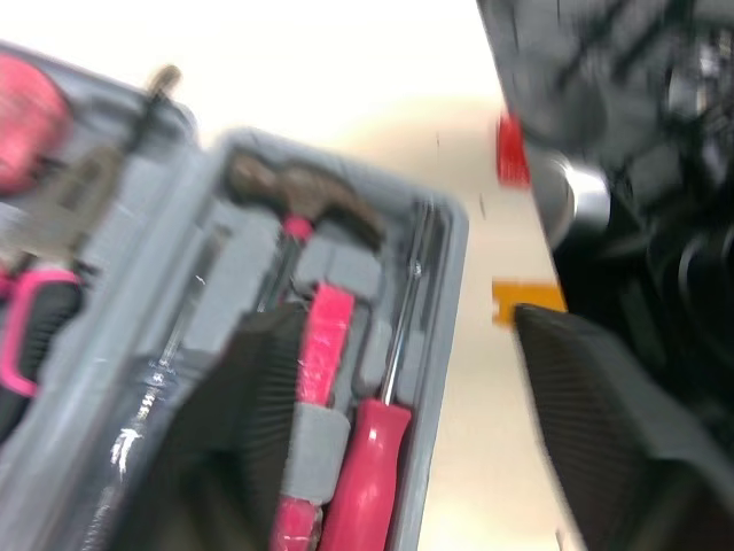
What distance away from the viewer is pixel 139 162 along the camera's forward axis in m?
0.193

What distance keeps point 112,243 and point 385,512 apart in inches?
5.54

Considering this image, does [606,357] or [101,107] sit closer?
[606,357]

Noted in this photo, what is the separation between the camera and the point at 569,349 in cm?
7.6

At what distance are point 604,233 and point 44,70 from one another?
358mm

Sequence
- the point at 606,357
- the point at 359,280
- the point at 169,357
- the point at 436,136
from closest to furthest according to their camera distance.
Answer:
1. the point at 606,357
2. the point at 169,357
3. the point at 359,280
4. the point at 436,136

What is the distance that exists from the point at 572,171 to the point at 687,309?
5.56 inches

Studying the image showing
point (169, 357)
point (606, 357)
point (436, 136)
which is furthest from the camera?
point (436, 136)

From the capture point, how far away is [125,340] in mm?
155

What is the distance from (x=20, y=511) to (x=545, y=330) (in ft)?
0.498

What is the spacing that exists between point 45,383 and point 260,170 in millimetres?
117

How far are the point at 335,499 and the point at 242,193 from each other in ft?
0.425

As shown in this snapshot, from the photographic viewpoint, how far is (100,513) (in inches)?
5.34

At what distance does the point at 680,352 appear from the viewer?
26.0 cm

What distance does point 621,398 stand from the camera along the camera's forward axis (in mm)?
63

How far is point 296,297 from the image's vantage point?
18.3cm

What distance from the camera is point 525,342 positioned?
3.78 inches

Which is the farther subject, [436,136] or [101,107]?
[436,136]

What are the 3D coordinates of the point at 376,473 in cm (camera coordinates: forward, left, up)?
(15.3, -0.2, -6.7)

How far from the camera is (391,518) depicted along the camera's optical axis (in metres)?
0.152

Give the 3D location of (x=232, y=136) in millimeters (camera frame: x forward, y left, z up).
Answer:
(206, 64, 65)

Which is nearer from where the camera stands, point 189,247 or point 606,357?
point 606,357

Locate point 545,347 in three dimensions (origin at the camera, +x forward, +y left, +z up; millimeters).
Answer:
(85, -33, -13)
